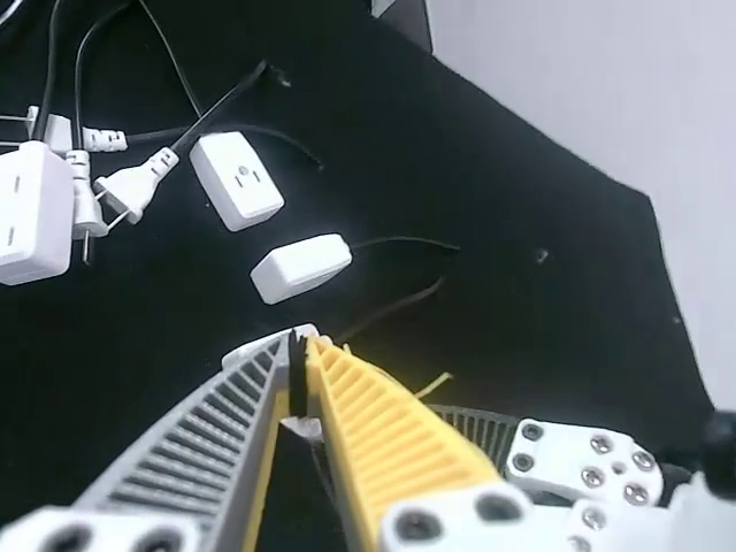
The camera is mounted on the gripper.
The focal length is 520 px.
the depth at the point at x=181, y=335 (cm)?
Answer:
Measured from the camera, the point at x=181, y=335 is 23.6 cm away.
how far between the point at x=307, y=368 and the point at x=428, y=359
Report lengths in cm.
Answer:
The distance of the point at x=307, y=368 from the point at x=428, y=359 is about 22.4 cm.
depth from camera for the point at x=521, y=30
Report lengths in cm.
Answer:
The camera sees the point at x=521, y=30 at a depth of 85.1 cm.
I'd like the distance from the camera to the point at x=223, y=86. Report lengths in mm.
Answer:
The point at x=223, y=86 has a depth from the camera of 305 mm.
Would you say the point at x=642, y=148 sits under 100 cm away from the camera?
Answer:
Yes
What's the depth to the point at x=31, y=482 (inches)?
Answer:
The point at x=31, y=482 is at a depth of 7.2 in.
